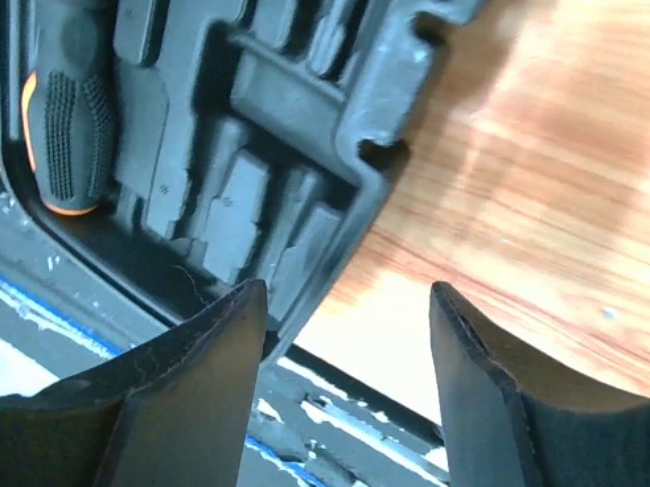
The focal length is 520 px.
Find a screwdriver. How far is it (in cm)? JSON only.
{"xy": [69, 111], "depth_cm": 17.5}
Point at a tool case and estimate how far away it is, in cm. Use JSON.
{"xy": [280, 45], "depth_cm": 13.6}
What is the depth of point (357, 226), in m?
0.144
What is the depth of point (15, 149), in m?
0.202
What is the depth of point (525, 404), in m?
0.065
